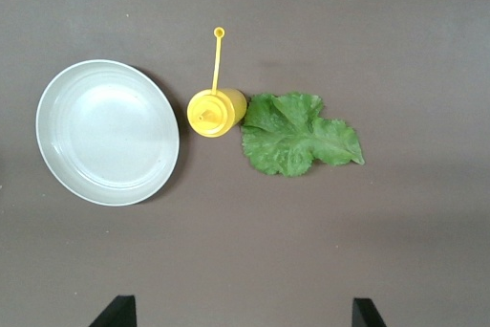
[request] Which direction and how far sideways to align the fingertips with the cream-white plate at column 107, row 126? Reply in plain English.
[reply] The horizontal offset in the image from the tool tip to the cream-white plate at column 107, row 126 is 21.4 cm to the left.
[request] Which direction and how far sideways to align the fingertips with the yellow squeeze bottle at column 215, row 110? Reply in plain English.
[reply] The horizontal offset in the image from the tool tip to the yellow squeeze bottle at column 215, row 110 is 4.1 cm to the left.
[request] Which direction and how far sideways to align the fingertips with the lettuce leaf at column 285, row 136? Reply in plain English.
[reply] The horizontal offset in the image from the tool tip to the lettuce leaf at column 285, row 136 is 3.2 cm to the right.
[request] By how much should the gripper move forward to bring its tips level with the lettuce leaf at column 285, row 136? Reply in plain English.
[reply] Counting only the direction the gripper points, the lettuce leaf at column 285, row 136 is ahead of the jaw tips by 34.4 cm.
